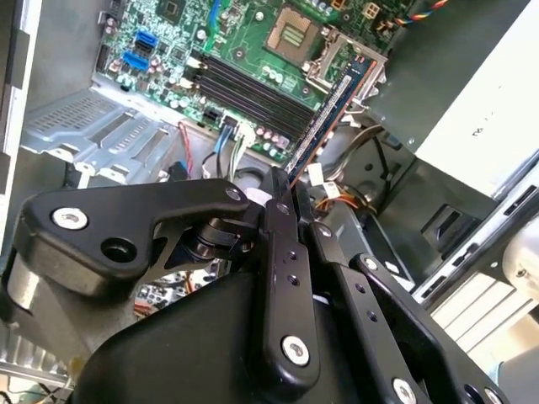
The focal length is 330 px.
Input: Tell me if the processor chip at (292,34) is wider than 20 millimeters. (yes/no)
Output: Yes.
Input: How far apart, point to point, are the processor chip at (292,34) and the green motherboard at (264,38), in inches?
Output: Straight line: 1 inch.
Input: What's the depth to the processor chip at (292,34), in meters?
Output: The processor chip at (292,34) sits about 0.31 meters away.
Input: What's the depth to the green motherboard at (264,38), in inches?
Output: Approximately 12 inches.
